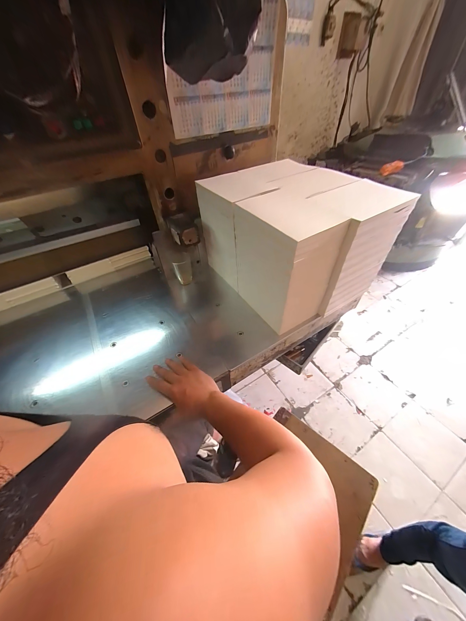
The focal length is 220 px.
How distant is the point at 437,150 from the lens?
3.926 feet

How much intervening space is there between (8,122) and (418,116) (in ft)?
6.622

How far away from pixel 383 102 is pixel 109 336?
262.4 centimetres

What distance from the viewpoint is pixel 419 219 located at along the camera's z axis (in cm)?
148.4

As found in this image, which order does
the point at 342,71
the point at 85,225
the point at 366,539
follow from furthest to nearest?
the point at 342,71 → the point at 366,539 → the point at 85,225

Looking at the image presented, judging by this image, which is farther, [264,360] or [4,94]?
[264,360]

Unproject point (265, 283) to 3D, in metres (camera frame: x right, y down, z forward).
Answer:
(0.086, -0.071, 0.572)

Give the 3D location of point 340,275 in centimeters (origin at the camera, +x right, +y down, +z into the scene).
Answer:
(25.6, -8.3, 51.7)

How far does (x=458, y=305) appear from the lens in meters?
1.467

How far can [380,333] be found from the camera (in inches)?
56.71

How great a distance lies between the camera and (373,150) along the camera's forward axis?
4.527 ft

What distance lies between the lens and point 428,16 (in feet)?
4.519

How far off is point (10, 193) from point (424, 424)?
5.798 ft

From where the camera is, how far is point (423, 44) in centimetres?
149.0

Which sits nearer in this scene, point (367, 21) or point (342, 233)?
point (342, 233)

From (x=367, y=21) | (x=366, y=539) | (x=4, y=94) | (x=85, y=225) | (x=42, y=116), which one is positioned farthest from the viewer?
(x=367, y=21)

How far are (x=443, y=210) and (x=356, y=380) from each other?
1.213 meters

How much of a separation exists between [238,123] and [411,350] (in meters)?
1.517

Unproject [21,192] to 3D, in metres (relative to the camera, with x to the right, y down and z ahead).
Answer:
(-0.462, -0.258, 0.473)

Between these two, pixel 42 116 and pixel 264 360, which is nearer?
pixel 42 116

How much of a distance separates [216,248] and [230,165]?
0.834ft

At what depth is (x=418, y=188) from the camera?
1433 millimetres

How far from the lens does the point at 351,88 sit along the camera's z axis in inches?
64.35
